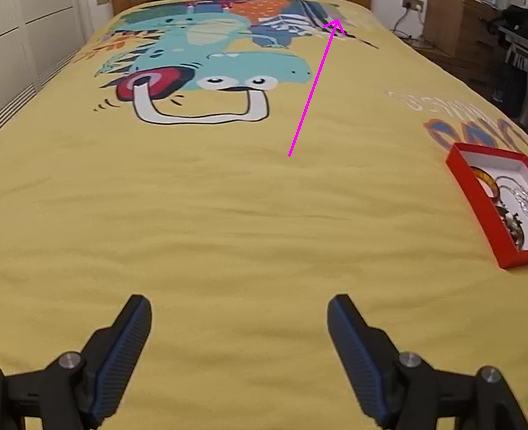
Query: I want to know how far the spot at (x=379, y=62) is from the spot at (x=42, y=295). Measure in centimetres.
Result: 96.9
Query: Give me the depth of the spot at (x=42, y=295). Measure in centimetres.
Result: 25.4
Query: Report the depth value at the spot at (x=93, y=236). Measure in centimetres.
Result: 31.2
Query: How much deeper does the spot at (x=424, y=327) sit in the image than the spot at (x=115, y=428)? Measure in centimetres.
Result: 6.3
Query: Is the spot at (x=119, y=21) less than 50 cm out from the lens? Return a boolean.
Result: False
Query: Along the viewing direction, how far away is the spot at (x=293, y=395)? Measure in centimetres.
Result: 21.1
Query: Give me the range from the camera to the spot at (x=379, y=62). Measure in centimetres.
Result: 79.6
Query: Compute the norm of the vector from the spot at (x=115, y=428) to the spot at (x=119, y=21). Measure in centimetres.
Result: 155.8
